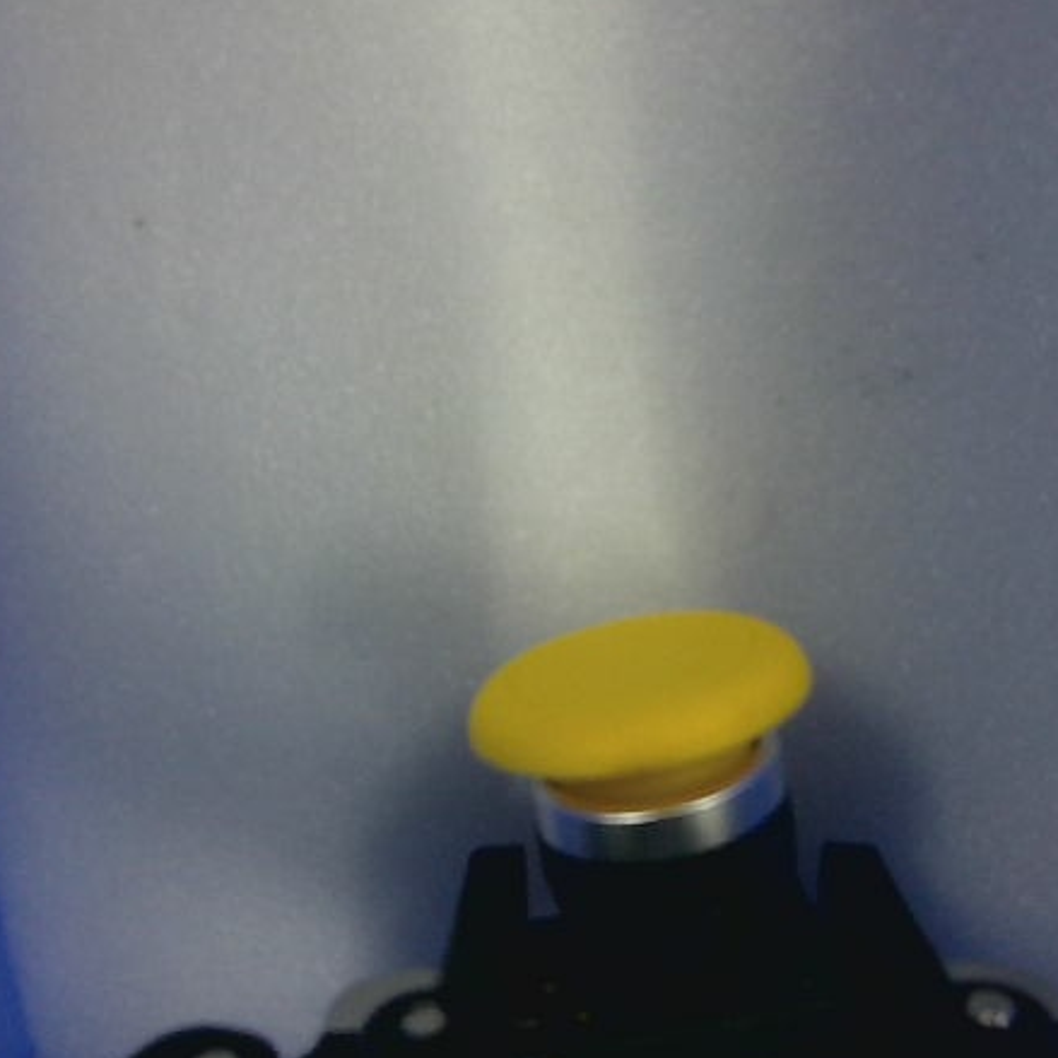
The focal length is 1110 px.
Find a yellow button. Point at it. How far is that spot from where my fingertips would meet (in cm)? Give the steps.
Where the fingertips would meet: at (675, 922), depth ≈ 16.0 cm
Yellow button: at (642, 709), depth ≈ 12.3 cm
Forward = object depth - fingertip depth = 12.3 - 16.0 = -3.7 cm
Right of the fingertips ≈ -0.6 cm
Down from the fingertips ≈ -3.7 cm
Distance = √(forward² + right² + down²) = √((-3.7)² + (-0.6)² + (-3.7)²) = 5.3 cm
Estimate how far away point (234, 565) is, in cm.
14.6
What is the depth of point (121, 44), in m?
0.131
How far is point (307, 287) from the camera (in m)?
0.138
